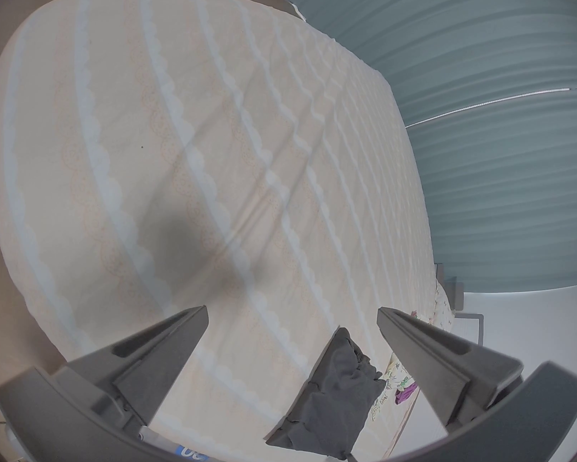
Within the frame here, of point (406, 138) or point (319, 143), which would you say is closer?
point (319, 143)

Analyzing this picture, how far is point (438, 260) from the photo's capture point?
4.944 feet

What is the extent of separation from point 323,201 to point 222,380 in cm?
25.5

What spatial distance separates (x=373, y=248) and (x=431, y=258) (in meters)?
1.08

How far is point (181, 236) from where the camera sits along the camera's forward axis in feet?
0.46

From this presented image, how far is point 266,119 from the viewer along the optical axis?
0.21m

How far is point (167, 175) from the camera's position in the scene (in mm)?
132

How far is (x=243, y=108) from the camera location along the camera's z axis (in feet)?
0.60

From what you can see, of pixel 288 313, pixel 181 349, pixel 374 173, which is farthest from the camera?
pixel 374 173

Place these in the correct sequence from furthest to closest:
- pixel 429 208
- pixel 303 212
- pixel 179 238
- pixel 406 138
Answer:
pixel 429 208 > pixel 406 138 > pixel 303 212 > pixel 179 238

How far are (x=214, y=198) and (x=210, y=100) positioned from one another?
105mm

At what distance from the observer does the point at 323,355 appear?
0.25 metres

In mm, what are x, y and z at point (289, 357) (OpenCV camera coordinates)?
(1, 159, 208)

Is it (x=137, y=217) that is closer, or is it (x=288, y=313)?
(x=137, y=217)

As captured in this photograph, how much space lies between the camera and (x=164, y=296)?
0.13 metres

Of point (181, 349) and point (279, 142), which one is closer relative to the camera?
point (181, 349)

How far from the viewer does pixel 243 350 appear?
169mm

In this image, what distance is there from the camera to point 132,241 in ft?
0.37

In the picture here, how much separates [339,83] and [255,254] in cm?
44.0

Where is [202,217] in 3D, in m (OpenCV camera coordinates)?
(-0.075, -0.011, 0.152)

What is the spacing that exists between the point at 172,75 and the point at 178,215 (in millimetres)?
140

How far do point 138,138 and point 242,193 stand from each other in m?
0.11

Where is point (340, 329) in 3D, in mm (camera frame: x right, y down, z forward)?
(84, 161, 278)
